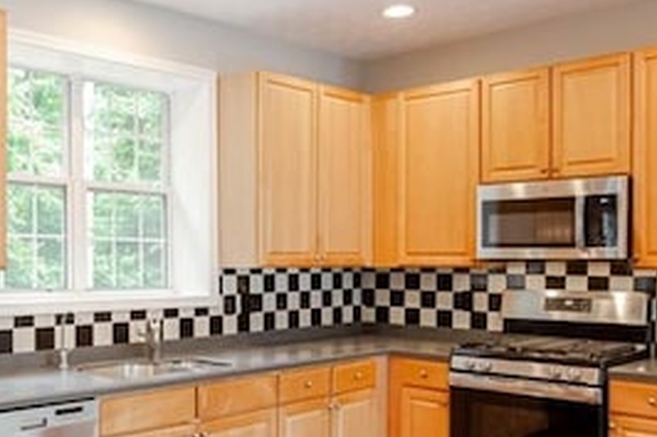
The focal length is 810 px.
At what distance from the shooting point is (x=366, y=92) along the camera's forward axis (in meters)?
5.39

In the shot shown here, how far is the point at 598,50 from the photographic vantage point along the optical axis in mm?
4542

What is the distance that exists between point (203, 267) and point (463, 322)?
64.8 inches

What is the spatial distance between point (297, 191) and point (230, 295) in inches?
25.8

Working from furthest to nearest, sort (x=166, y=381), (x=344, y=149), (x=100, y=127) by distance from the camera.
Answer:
(x=344, y=149), (x=100, y=127), (x=166, y=381)

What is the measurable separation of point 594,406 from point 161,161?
236 cm

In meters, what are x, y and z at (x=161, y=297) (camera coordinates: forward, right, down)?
(3.99, -0.83, 0.39)

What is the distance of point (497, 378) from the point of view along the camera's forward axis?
414 centimetres

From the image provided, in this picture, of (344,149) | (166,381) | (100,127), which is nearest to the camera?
(166,381)

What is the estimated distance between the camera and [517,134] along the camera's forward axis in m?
4.49

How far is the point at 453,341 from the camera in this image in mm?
4920

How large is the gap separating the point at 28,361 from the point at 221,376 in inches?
33.3

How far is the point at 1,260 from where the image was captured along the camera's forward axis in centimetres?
287

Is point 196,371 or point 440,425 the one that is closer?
point 196,371

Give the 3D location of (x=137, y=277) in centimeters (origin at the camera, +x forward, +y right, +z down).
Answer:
(410, -99, 30)

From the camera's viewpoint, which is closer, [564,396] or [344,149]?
[564,396]

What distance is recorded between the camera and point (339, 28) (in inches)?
181

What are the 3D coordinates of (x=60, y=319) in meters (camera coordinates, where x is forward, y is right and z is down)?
(3.48, -1.19, 0.45)

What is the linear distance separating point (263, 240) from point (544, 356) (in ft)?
4.66

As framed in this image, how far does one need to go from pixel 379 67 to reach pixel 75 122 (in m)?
2.21

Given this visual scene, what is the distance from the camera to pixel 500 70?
4.83 m

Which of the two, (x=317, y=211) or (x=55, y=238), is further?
(x=317, y=211)

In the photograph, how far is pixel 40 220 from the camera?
142 inches
